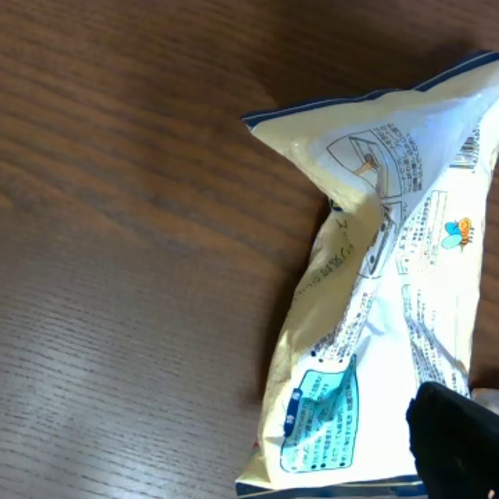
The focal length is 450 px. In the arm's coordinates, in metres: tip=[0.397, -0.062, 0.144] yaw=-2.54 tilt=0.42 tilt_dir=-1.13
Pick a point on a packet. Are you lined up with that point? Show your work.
Packet: pixel (395, 147)
Where the gripper would land: (164, 298)
Error right in the image ≈ 0.085 m
Error up in the image ≈ 0.070 m
Image right, in the arm's axes = (cos(yaw), sin(yaw)) = (cos(-2.54), sin(-2.54)) = (-0.824, -0.566)
Image up, in the arm's axes = (-sin(yaw), cos(yaw)) = (0.566, -0.824)
Move = error right * image right + error up * image up = 0.085 * (-0.824, -0.566) + 0.070 * (0.566, -0.824) = (-0.030, -0.106) m
New position = tip + move = (0.397, -0.062) + (-0.030, -0.106) = (0.367, -0.168) m
Distance to move = sqrt((-0.030)^2 + (-0.106)^2) = 0.110 m
Lined up (within 0.02 m)? 0.110 >= 0.02, so no
